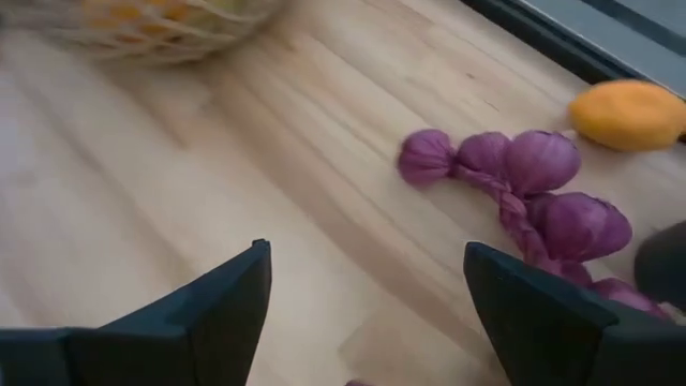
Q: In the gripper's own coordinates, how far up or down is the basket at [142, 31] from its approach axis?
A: Just 82 mm up.
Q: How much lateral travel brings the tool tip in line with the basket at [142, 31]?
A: Roughly 171 mm left for the basket at [142, 31].
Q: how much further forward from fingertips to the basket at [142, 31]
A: Close to 210 mm.
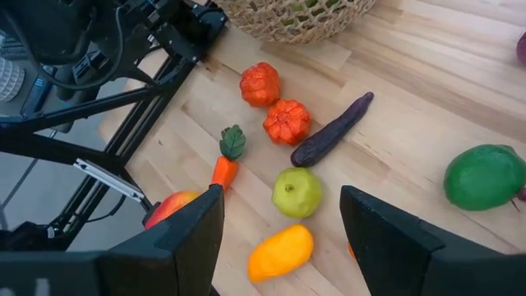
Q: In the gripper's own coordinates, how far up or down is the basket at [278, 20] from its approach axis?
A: Just 96 mm up.
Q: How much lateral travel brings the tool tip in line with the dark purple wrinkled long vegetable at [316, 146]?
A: Roughly 76 mm right for the dark purple wrinkled long vegetable at [316, 146].
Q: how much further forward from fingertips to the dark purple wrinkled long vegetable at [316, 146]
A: Close to 295 mm.
